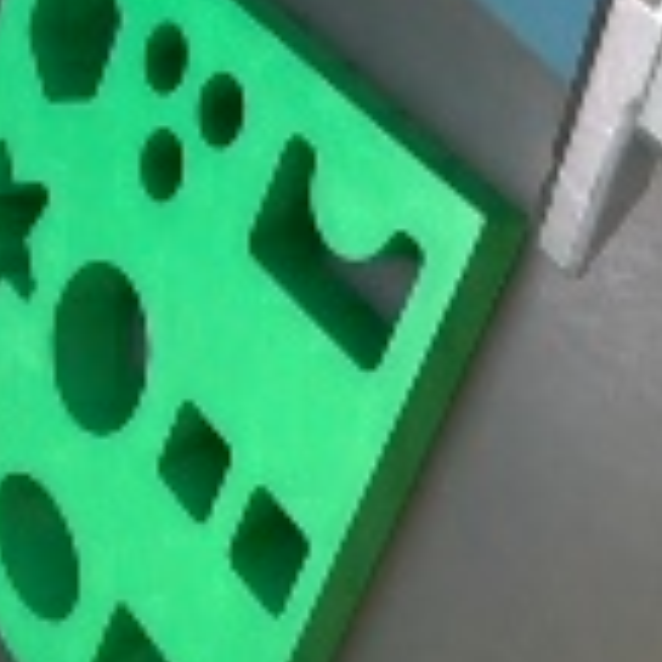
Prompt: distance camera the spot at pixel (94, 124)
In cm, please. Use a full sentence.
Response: The camera is separated from the spot at pixel (94, 124) by 38.3 cm.

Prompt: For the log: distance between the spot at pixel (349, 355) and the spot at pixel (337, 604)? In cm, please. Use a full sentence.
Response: The spot at pixel (337, 604) lies at a distance from the spot at pixel (349, 355) of about 7.7 cm.

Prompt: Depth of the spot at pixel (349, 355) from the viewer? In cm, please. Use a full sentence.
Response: The z-distance from the camera to the spot at pixel (349, 355) is 33.3 cm.

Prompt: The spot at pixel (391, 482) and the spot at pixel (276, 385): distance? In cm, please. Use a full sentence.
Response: Going straight from the spot at pixel (391, 482) to the spot at pixel (276, 385) covers 5.0 cm.

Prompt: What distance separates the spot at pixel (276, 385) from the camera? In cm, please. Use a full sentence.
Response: The z-distance from the camera to the spot at pixel (276, 385) is 34.6 cm.

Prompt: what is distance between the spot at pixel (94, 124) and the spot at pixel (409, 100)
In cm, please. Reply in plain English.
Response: Straight-line distance, the spot at pixel (94, 124) to the spot at pixel (409, 100): 12.9 cm.

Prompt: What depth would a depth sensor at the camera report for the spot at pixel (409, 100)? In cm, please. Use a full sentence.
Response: The distance between the lens and the spot at pixel (409, 100) is 36.9 cm.

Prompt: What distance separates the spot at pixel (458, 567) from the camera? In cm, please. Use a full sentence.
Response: From the lens, the spot at pixel (458, 567) is about 36.9 cm away.

